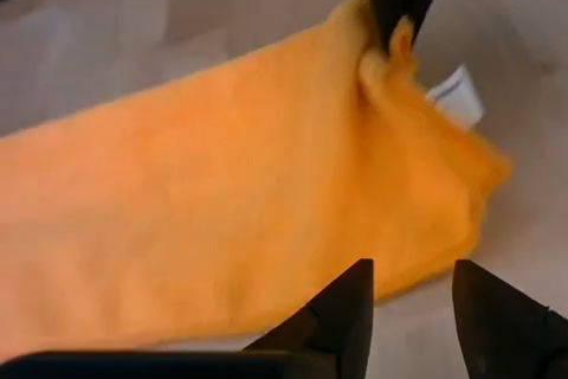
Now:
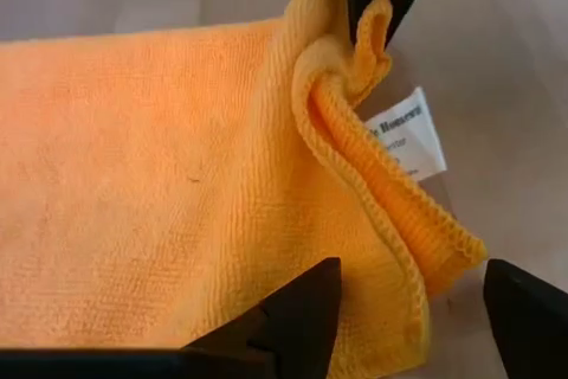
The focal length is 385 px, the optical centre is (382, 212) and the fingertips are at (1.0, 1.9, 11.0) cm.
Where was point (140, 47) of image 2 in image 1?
[197, 84]
